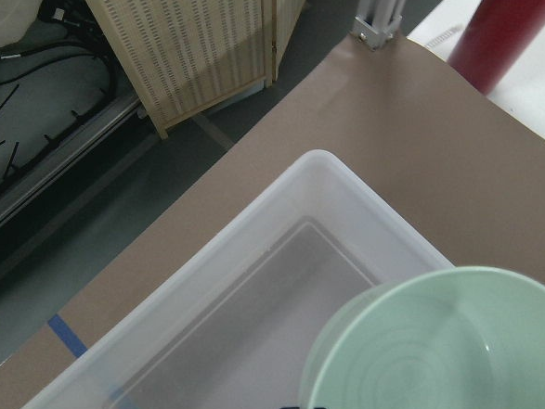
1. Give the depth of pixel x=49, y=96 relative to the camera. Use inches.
49.7 in
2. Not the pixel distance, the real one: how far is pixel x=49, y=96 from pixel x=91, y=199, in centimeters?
32.3 cm
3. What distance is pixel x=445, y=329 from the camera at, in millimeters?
218 mm
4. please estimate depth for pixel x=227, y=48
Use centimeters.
114.8 cm
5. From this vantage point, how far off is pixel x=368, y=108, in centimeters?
39.5 cm
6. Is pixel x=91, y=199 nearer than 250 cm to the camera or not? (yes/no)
yes
